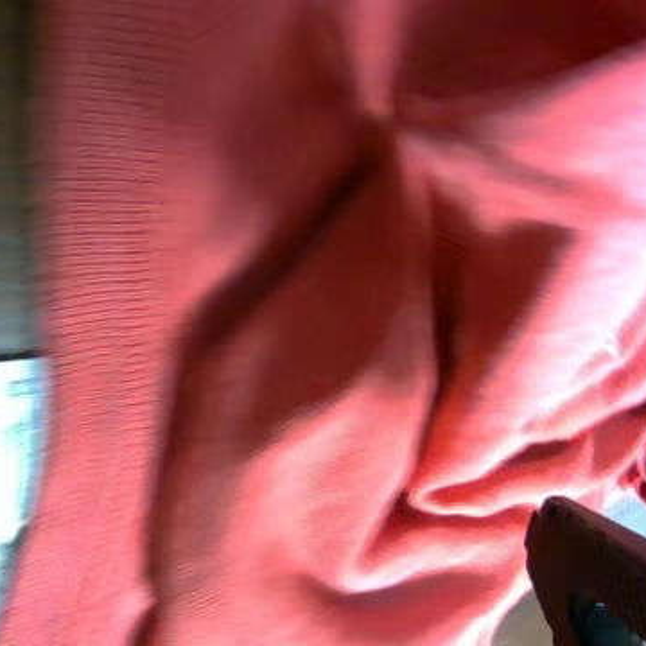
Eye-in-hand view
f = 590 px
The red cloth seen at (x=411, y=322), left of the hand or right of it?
right
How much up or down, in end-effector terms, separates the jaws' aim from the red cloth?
up: 2.7cm
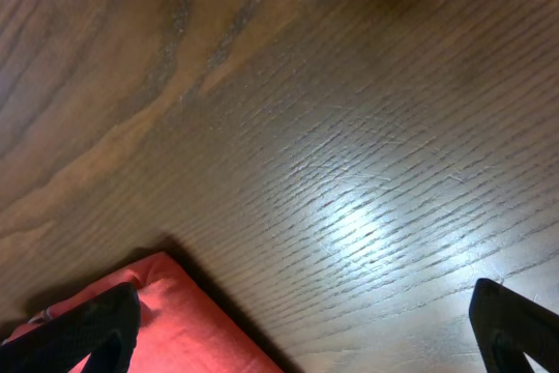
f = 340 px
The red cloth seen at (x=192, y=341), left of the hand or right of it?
left
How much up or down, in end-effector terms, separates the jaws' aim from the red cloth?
down: 10.0cm
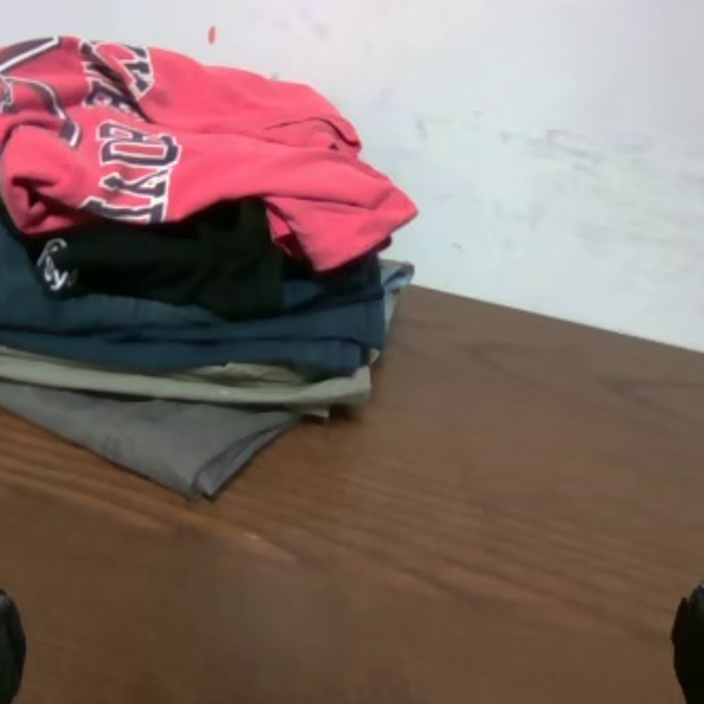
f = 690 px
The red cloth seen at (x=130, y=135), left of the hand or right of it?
left
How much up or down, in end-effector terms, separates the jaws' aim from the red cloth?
up: 2.8cm
